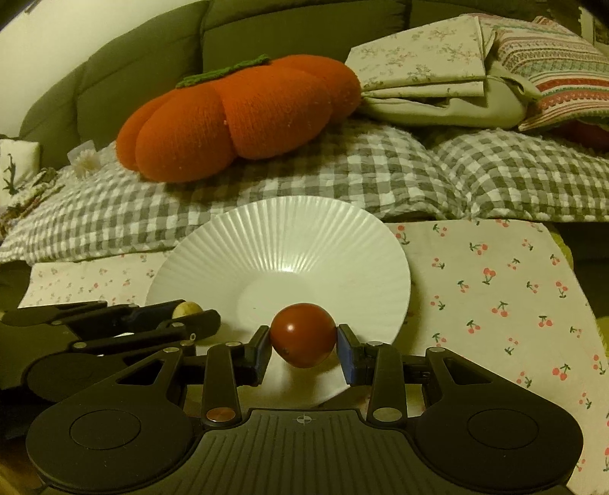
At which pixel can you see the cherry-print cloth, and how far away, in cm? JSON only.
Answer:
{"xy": [495, 286], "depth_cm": 20.9}

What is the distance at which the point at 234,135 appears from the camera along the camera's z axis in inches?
10.77

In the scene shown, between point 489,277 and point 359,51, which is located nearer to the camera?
point 489,277

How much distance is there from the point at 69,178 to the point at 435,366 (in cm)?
100.2

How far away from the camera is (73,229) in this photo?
13.83 inches

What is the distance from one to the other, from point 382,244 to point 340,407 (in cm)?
12.9

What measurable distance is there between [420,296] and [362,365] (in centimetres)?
15.1

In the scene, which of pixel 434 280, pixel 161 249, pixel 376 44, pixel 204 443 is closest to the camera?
pixel 204 443

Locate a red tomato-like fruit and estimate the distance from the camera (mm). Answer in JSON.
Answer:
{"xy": [302, 335], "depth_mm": 132}

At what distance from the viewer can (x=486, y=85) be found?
0.965ft

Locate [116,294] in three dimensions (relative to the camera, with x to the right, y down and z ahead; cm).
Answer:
(-22.7, 3.7, 28.7)

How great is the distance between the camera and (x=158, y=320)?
0.599ft

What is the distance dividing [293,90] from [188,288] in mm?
230

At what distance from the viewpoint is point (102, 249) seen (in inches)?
13.36

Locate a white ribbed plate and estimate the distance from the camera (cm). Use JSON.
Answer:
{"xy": [281, 236], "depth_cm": 27.7}

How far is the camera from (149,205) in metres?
0.330

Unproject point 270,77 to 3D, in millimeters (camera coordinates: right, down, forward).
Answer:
(-39, -211, 270)

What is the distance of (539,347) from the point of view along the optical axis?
6.25 inches

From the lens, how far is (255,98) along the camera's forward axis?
0.261 meters

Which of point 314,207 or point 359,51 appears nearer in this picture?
point 314,207
